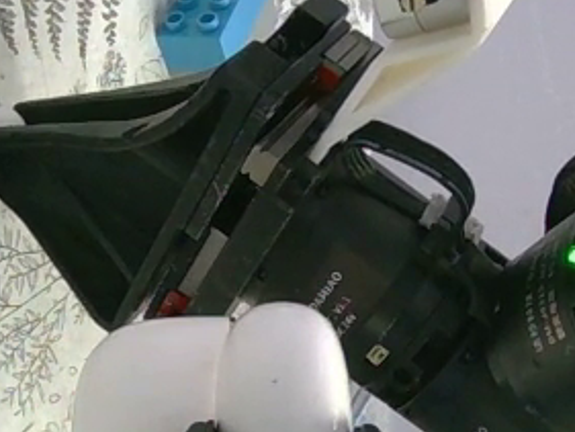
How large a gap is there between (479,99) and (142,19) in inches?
18.70

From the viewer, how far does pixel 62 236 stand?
279 millimetres

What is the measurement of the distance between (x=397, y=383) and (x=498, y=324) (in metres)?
0.04

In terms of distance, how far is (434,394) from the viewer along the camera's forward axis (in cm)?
24.0

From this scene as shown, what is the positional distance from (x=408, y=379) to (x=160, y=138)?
9.4 centimetres

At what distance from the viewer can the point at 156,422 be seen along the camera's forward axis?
0.14 m

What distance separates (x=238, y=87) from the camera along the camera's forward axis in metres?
0.21

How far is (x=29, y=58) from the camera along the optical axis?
1.054 feet

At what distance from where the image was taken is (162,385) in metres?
0.15

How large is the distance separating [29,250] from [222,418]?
0.675 feet

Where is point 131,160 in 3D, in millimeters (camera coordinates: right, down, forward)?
(-44, -15, 254)

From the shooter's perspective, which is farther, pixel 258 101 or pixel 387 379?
pixel 387 379

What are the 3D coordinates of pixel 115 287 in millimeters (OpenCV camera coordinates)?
(-53, 22, 271)

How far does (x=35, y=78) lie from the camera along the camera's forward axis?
0.33 meters

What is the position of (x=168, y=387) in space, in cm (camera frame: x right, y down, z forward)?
(-2.0, 2.9, 14.7)

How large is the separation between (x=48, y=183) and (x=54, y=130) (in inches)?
0.69

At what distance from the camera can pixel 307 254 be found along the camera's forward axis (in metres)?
0.24

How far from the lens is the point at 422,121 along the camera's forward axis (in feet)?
2.73

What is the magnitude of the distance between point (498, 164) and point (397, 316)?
610mm
